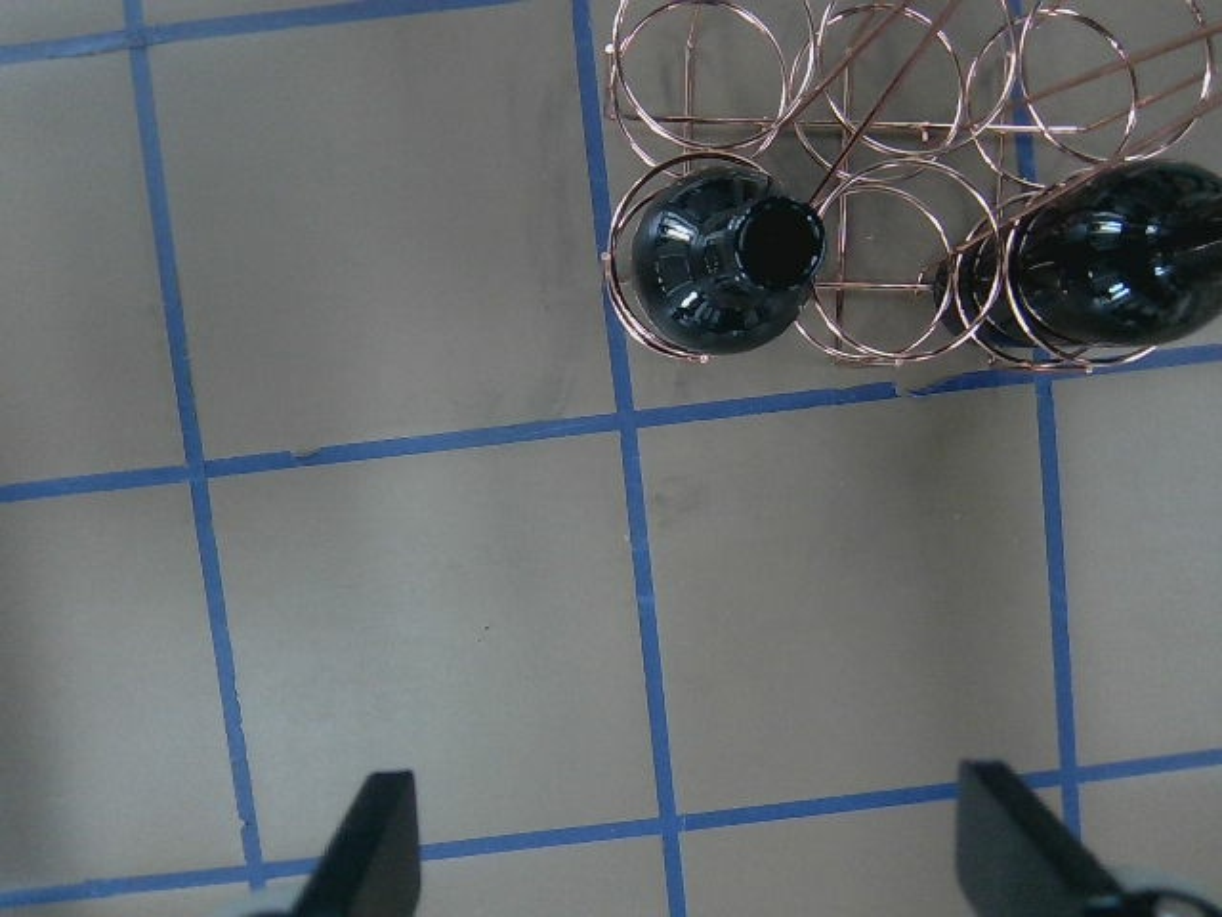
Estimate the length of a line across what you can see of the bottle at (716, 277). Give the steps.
Actual span ~ 7.1 cm
Edge pixels: (689, 348), (757, 173)
Span in the image = sqrt((757 - 689)**2 + (348 - 173)**2) = 188 px
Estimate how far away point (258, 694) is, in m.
0.517
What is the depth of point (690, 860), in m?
0.528
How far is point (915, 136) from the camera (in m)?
0.492
